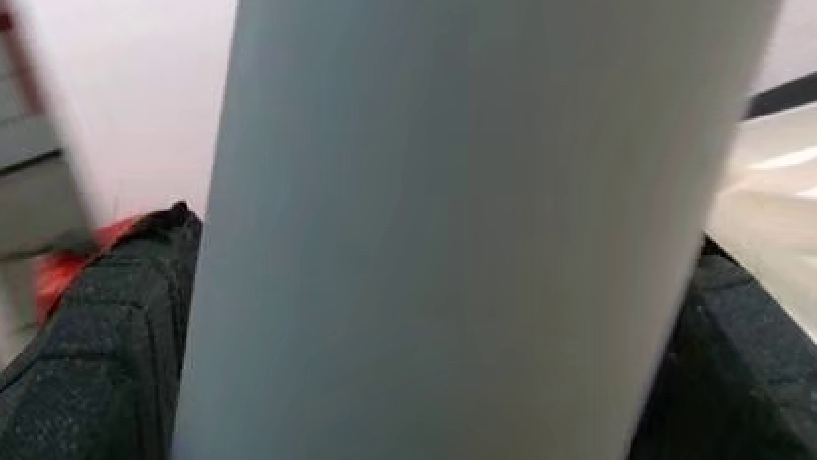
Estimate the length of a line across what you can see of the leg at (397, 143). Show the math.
Actual size ≈ 3.8 cm
Endpoints: (222, 116), (713, 193)
Size in the image = √((713 - 222)² + (193 - 116)²) = 497 px
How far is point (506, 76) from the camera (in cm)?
5.4
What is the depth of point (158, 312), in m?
0.076
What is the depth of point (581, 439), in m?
0.062
